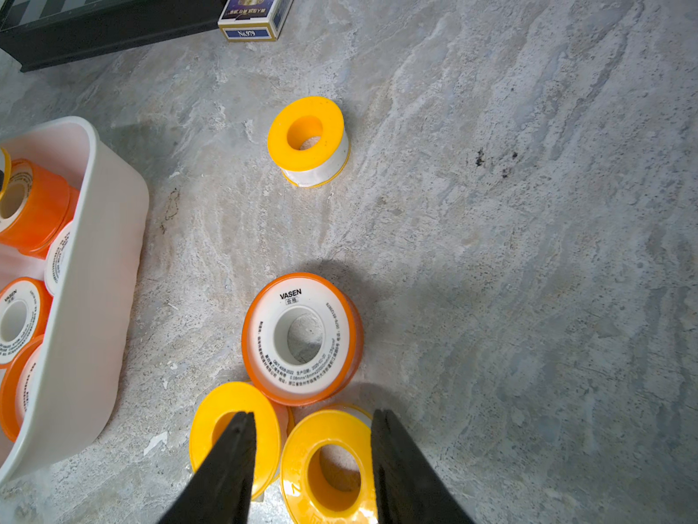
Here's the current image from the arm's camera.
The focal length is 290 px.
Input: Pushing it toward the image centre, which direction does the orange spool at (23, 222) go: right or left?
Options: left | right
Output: right
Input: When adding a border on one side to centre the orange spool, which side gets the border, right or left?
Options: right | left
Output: left
